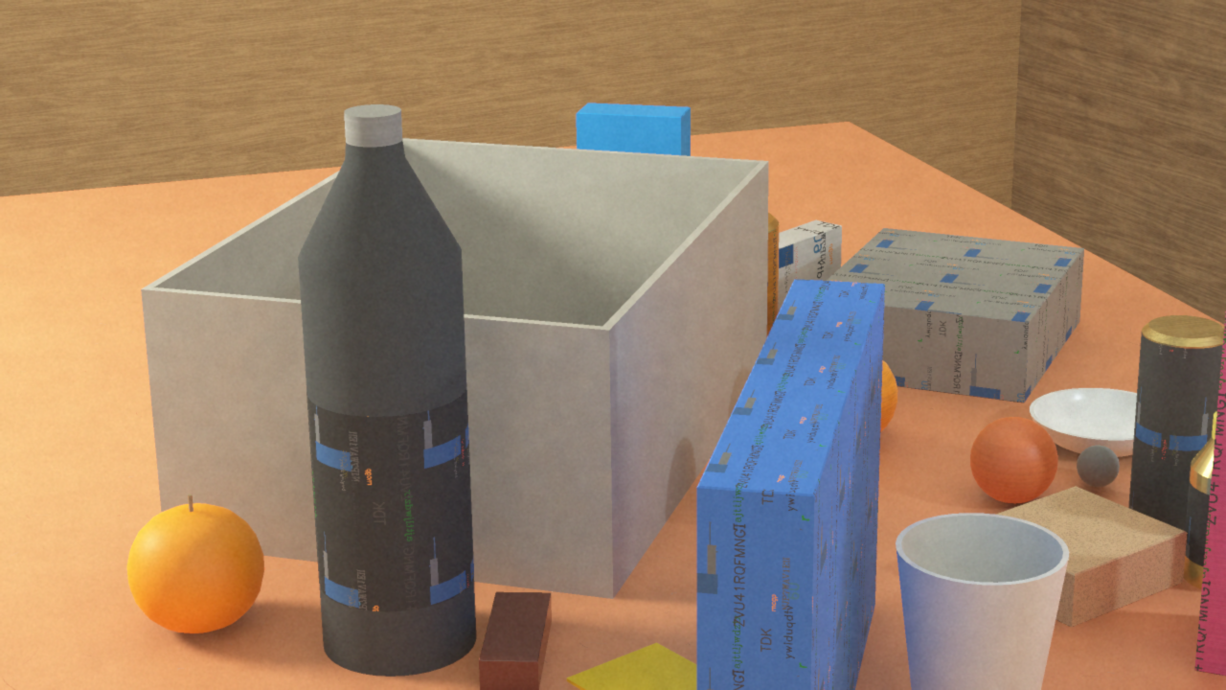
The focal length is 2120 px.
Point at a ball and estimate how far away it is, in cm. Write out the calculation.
Pixel: (1013, 460)
Edge pixels: (970, 460), (1057, 460)
Size in the image = 1057 - 970 = 87 px
Real size ≈ 5.6 cm
Distance from the camera = focal length * real size / size in the image = 2120 * 5.6 / 87 = 136.5 cm
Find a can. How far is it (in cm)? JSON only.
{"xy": [1172, 411], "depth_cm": 130.6}
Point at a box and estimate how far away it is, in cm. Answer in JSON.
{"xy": [796, 501], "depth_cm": 91.1}
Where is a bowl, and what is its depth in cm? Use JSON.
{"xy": [1088, 418], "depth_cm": 151.7}
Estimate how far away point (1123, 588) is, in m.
1.24
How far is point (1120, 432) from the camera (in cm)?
149.8
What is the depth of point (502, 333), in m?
1.23
